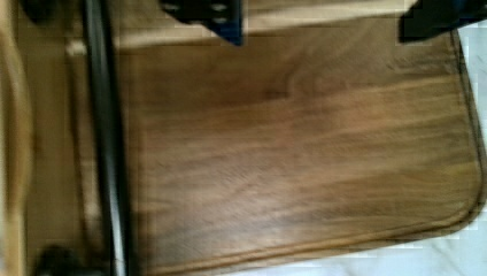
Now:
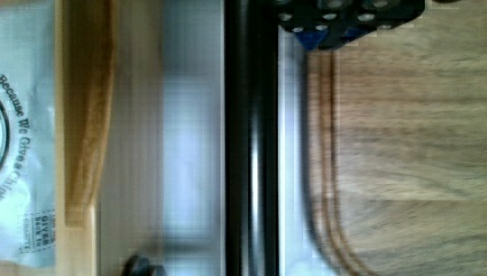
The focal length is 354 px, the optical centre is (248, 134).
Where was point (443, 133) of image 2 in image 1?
[155, 167]
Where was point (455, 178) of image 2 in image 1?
[166, 194]
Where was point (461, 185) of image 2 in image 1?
[171, 198]
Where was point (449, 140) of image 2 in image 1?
[159, 170]
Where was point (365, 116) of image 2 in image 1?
hidden
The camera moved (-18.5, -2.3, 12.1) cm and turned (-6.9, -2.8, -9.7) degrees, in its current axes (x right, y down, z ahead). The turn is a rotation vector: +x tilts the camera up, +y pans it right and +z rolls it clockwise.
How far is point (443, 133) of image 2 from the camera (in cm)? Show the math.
Same point in image 1: (155, 167)
Lens distortion: small
With the camera's turn undone = (155, 167) rotated by (6.9, 2.8, 9.7) degrees = (173, 110)
Shift in x = 173 - 443 = -270 px
Pixels from centre = 173 - 248 = -75 px
Depth = (focal length × move right - pixels from centre × move ahead) / shift = (354 × (-18.5) - (-75) × 12.1) / (-270) = (-6549 - (-907.5)) / (-270) = -5641.5 / (-270) = 20.9 cm
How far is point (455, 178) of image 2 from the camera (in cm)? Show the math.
Same point in image 1: (166, 194)
Lens distortion: small
With the camera's turn undone = (166, 194) rotated by (6.9, 2.8, 9.7) degrees = (180, 138)
Shift in x = 180 - 455 = -275 px
Pixels from centre = 180 - 248 = -68 px
Depth = (focal length × move right - pixels from centre × move ahead) / shift = (354 × (-18.5) - (-68) × 12.1) / (-275) = (-6549 - (-822.8)) / (-275) = -5726.2 / (-275) = 20.8 cm
